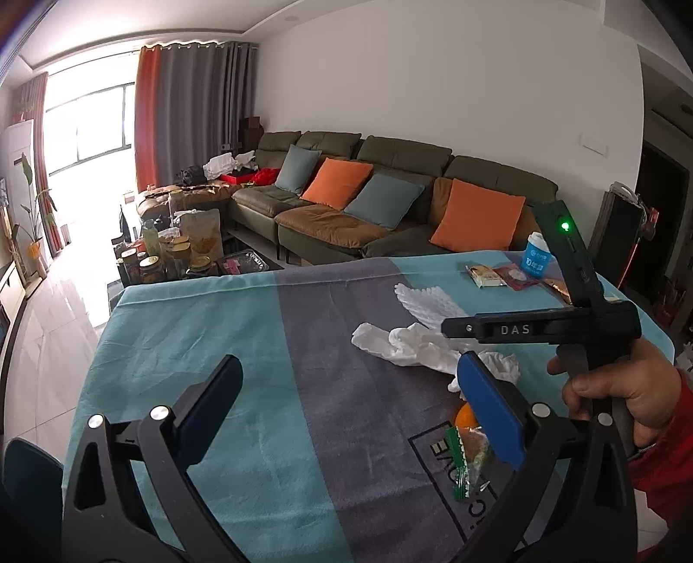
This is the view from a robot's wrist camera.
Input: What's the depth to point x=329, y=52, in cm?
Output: I'd estimate 191 centimeters.
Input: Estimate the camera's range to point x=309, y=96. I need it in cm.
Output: Estimated at 229 centimeters.
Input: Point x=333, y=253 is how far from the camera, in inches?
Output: About 54 inches.
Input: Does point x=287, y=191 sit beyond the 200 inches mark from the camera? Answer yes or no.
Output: no
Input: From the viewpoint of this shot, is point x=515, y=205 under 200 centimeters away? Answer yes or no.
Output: yes
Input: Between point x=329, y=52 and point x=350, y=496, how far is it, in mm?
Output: About 2994 millimeters.
